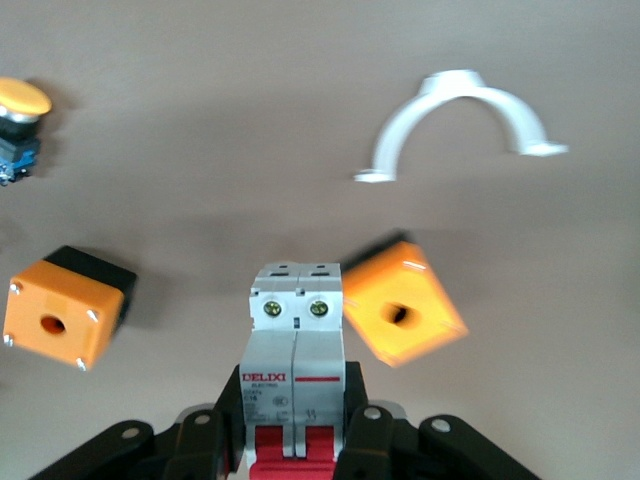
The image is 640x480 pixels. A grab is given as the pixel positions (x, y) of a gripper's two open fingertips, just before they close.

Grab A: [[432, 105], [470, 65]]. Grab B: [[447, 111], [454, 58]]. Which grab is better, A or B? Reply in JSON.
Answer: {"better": "B", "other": "finger_hits_object"}

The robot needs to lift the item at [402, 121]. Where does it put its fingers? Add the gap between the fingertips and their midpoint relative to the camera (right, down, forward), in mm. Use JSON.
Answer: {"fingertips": [[452, 53], [454, 111]], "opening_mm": 41, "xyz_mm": [99, -120, 291]}

